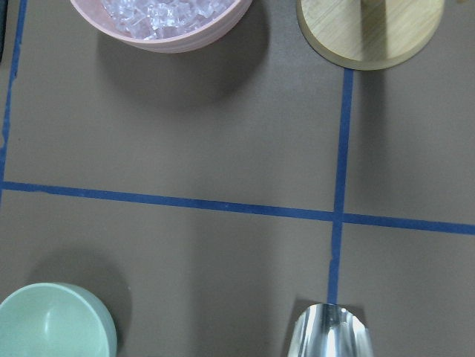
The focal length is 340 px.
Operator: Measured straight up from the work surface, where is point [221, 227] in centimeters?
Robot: 0.0 centimetres
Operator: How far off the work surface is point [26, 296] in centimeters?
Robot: 4.0 centimetres
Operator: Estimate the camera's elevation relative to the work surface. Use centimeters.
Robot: 37.6 centimetres
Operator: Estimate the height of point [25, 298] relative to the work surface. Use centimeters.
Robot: 4.0 centimetres
